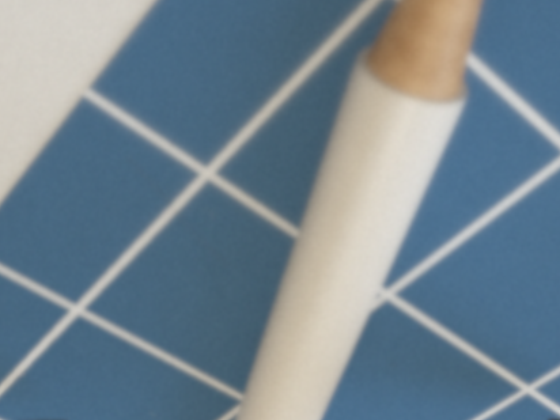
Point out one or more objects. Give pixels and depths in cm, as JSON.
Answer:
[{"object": "marker", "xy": [355, 219], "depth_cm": 7.6}]

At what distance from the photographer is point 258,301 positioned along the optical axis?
99mm

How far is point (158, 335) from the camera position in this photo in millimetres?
103

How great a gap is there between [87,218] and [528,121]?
0.053m

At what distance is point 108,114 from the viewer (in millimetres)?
82

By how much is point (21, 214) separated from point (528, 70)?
61 mm

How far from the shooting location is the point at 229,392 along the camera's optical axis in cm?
11.0

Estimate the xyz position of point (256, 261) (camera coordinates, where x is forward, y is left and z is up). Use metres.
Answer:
(0.094, 0.003, -0.007)

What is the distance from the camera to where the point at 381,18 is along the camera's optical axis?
74 millimetres

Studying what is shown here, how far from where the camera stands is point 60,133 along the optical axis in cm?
8.3

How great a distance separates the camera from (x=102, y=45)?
7.7 centimetres

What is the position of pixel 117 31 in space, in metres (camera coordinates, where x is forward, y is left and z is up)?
(0.076, 0.017, 0.018)

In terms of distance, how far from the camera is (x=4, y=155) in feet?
0.282
